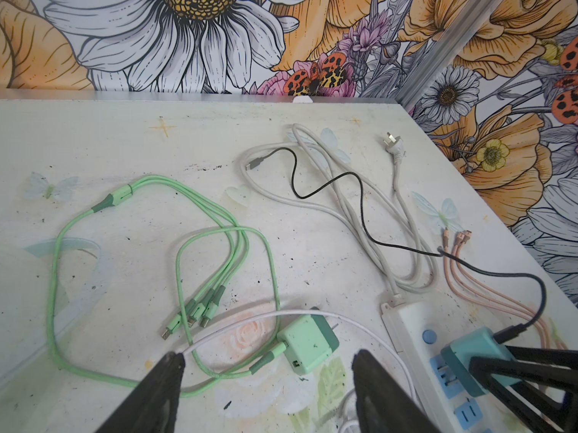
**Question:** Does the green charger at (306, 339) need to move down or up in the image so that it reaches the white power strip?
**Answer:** Down.

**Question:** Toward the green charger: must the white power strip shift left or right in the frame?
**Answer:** Left.

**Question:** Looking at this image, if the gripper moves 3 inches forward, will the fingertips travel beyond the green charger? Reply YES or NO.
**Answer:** NO.

